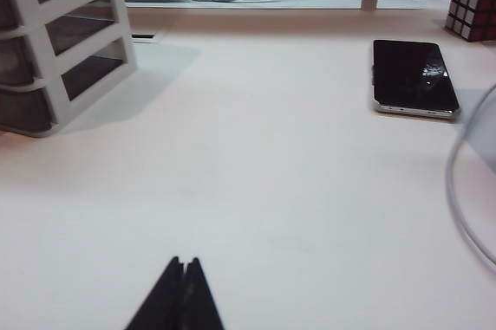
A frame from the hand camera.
Where along the depth axis is the black glossy smartphone seen at (411, 76), counting from the camera, in cm?
42.3 cm
With respect to the gripper, is the black glossy smartphone seen at (411, 76) located on the left or on the right?
right
